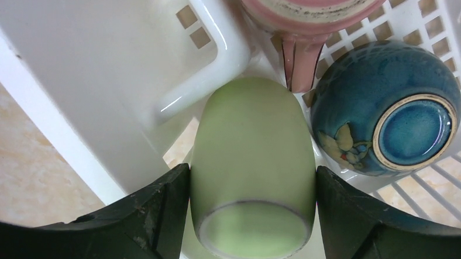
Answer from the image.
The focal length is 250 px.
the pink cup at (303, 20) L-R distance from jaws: right by 2.2 centimetres
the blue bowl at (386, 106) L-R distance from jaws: right by 9.5 centimetres
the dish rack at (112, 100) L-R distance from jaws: left by 7.6 centimetres
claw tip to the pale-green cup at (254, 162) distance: 2.8 centimetres
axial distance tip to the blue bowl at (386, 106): 5.2 centimetres
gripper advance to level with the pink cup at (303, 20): 2.8 centimetres
